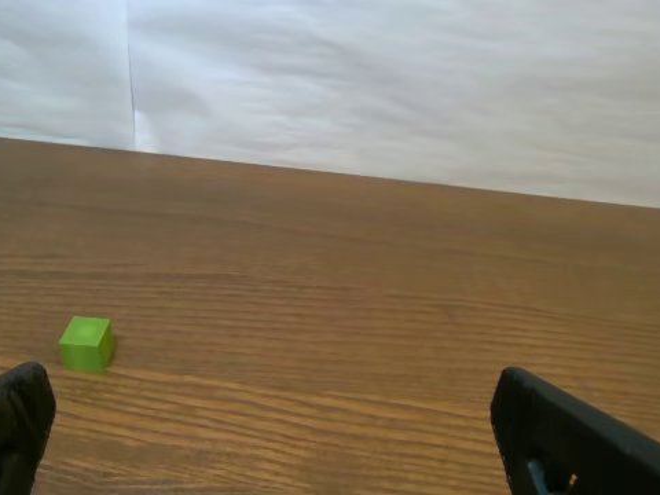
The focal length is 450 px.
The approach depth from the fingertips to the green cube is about 163 millimeters.
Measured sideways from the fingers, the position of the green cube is 127 millimeters left.
